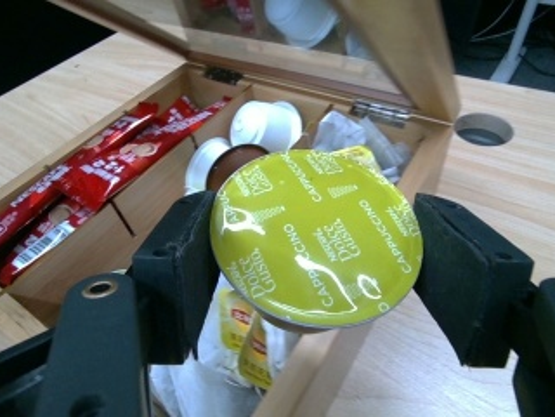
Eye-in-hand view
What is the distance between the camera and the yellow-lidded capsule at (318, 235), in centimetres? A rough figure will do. Roughly 8 centimetres.
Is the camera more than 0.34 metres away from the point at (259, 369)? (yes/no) No.
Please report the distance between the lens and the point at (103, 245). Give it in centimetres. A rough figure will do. Roughly 22 centimetres.
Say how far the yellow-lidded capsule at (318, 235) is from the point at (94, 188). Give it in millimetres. Roughly 178 millimetres.
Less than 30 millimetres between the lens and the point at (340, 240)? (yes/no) No.
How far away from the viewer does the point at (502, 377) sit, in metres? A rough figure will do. Roughly 0.20 metres.
